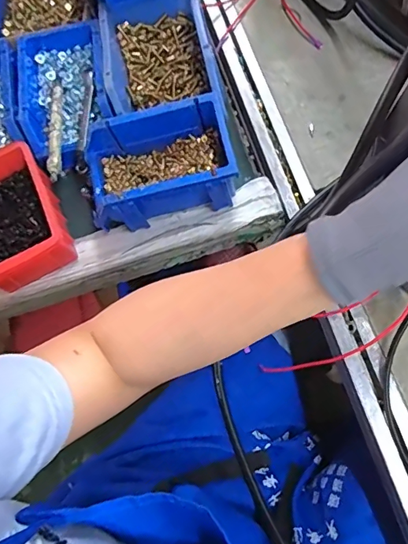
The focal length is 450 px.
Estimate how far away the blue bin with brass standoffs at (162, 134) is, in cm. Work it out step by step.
Edge pixels: (90, 182), (232, 147)
True span ≈ 15.9 cm
Span in pixels = sqrt((232 - 90)^2 + (182 - 147)^2) = 146 px
Depth = focal length * true span / span in pixels = 450 * 15.9 / 146 = 49.0 cm
